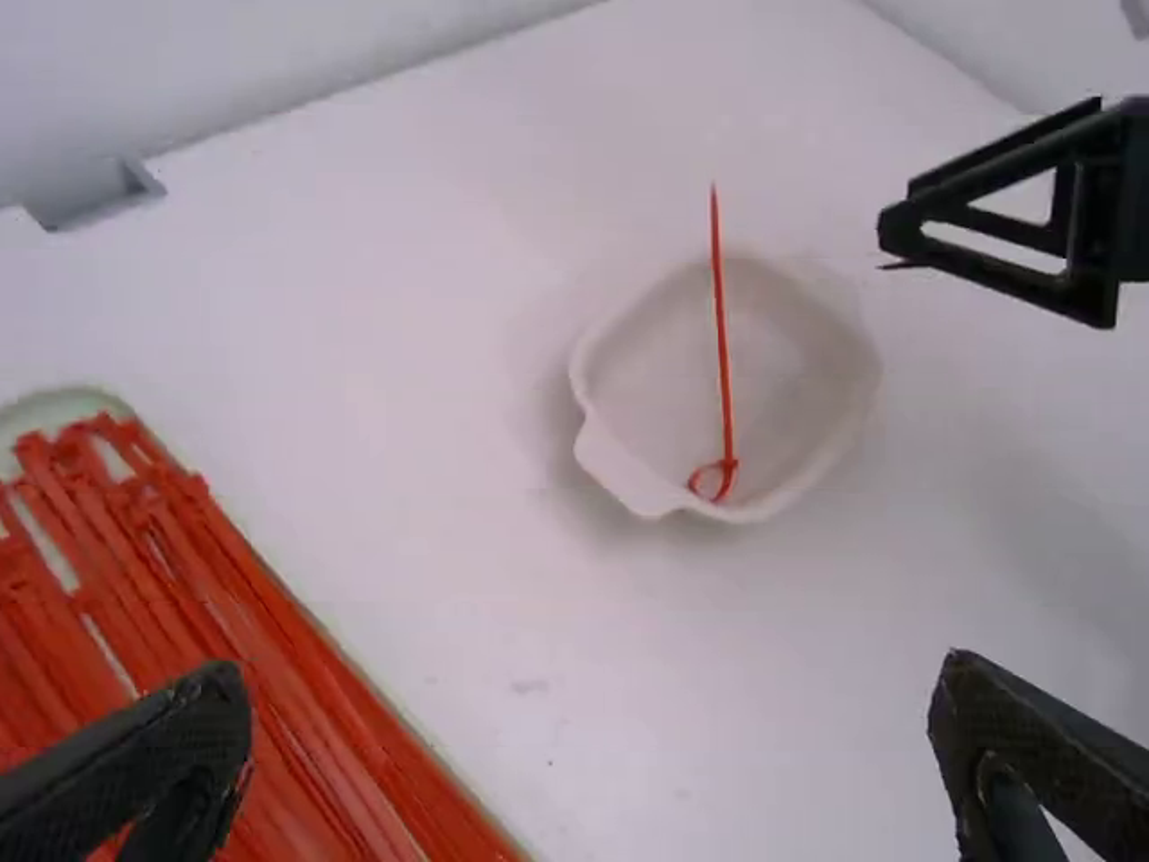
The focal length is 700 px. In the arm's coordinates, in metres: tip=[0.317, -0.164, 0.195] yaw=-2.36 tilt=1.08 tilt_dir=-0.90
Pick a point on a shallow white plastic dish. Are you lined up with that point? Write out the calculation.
Shallow white plastic dish: at (602, 431)
Where the gripper would land if lowered vertically: (474, 845)
Offset right in the picture ~ 0.043 m
Offset up in the picture ~ 0.176 m
Picture right, in the arm's axes = (cos(yaw), sin(yaw)) = (cos(-2.36), sin(-2.36)) = (-0.710, -0.704)
Picture up, in the arm's axes = (-sin(yaw), cos(yaw)) = (0.704, -0.710)
Move = offset right * picture right + offset up * picture up = 0.043 * (-0.710, -0.704) + 0.176 * (0.704, -0.710) = (0.093, -0.155) m
Goal = tip + move = (0.317, -0.164) + (0.093, -0.155) = (0.410, -0.319) m
Distance to move = sqrt(0.093**2 + (-0.155)**2) = 0.181 m
Lined up (within 0.02 m)? 0.181 >= 0.02, so no
